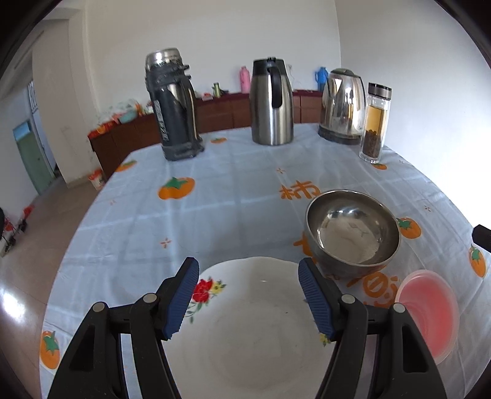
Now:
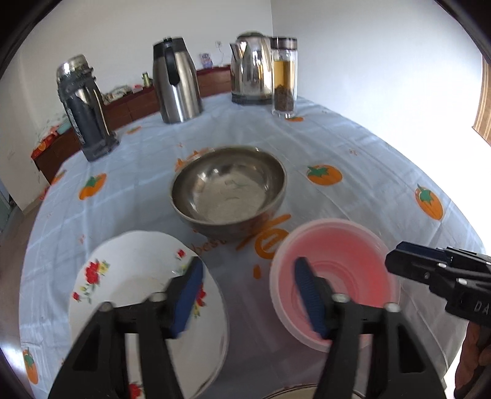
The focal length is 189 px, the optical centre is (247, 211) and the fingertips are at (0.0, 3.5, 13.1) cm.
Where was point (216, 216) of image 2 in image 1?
[341, 255]
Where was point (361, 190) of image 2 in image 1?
[434, 246]
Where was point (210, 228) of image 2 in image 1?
[341, 266]
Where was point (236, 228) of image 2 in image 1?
[358, 270]
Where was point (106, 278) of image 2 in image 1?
[217, 299]
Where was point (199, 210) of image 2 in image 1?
[326, 246]
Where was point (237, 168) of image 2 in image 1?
[358, 214]
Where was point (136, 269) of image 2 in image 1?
[254, 295]
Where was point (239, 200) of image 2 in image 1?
[356, 244]
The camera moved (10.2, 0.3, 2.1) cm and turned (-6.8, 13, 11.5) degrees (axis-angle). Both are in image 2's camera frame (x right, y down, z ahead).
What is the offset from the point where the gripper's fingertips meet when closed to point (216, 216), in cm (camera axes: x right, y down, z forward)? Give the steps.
In image 1: (341, 255)
Lens distortion: too large to triangulate
Estimated depth ≈ 20.5 cm
Right of the camera = (x - centre x) × depth / focal length = (216 - 247) × 20.5 / 189 = -3.4 cm
Down from the camera = (y - centre y) × depth / focal length = (216 - 211) × 20.5 / 189 = 0.5 cm
Offset = (right, down, depth) - fingertips = (-3.4, 0.5, 20.5) - (0.0, 3.5, 13.1) = (-3.4, -3.0, 7.4) cm
Would the fingertips close on that exact spot? no
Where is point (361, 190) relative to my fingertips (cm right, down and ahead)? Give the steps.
In image 1: (434, 246)
Lens distortion: too large to triangulate
Estimated depth ≈ 25.5 cm
Right of the camera ≈ 17.8 cm
Down from the camera ≈ -3.3 cm
Offset = (right, down, depth) - fingertips = (17.8, -3.3, 25.5) - (0.0, 3.5, 13.1) = (17.8, -6.8, 12.4) cm
Would the fingertips close on that exact spot? no
